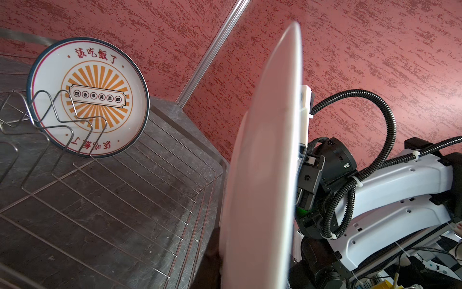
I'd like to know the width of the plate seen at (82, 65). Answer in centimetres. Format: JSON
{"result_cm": 17.4}

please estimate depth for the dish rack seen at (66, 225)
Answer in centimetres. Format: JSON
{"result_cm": 21.3}

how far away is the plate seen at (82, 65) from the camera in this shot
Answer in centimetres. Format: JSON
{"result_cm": 26.5}

